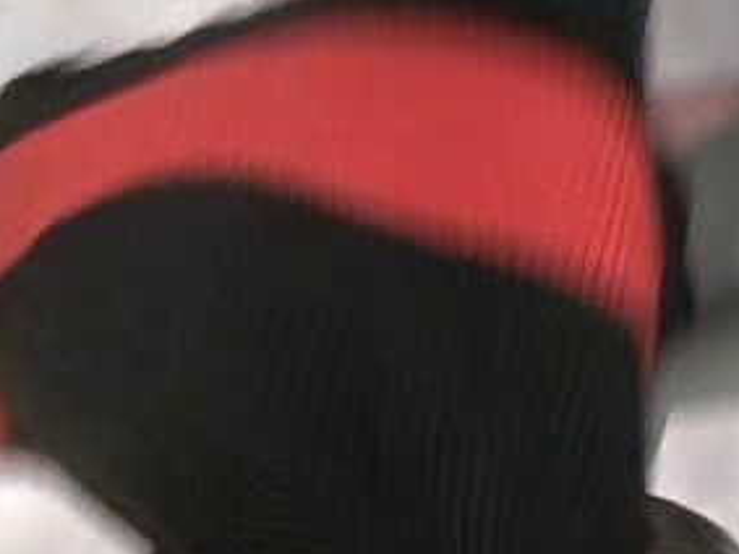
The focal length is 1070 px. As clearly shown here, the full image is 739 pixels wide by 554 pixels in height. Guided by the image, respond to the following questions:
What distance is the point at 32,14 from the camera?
0.96 meters

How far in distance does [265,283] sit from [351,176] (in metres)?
0.01

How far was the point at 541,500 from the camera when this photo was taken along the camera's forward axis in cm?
5.9

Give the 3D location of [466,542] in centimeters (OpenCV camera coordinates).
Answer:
(0.5, 1.5, 5.7)

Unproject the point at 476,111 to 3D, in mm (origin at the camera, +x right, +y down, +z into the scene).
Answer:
(7, -11, 74)

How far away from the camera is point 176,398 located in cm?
6.4

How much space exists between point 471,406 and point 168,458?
0.02 metres

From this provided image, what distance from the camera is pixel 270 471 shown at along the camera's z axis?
6.0cm

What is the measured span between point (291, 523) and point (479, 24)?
0.04 m

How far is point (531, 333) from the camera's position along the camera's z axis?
6.4cm

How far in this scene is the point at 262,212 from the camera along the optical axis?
0.227ft

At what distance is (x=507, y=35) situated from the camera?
7.9 centimetres

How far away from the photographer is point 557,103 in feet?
0.25

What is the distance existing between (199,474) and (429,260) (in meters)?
0.02

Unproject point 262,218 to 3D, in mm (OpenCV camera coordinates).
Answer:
(-7, -4, 69)

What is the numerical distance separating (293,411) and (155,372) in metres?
0.01

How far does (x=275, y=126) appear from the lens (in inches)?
2.93
